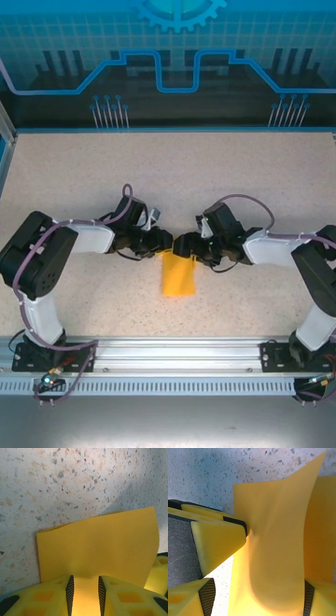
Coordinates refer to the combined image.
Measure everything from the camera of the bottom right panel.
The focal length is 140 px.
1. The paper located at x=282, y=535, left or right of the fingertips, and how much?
The left-right offset of the paper located at x=282, y=535 with respect to the end effector is 1.8 centimetres right.
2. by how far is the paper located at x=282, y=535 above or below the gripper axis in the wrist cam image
Looking through the wrist camera, the vertical separation between the gripper's forward line and the paper located at x=282, y=535 is 2.8 centimetres up.
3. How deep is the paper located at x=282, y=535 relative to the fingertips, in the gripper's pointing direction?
The forward offset of the paper located at x=282, y=535 from the gripper's fingertips along the tool axis is 1.8 centimetres.
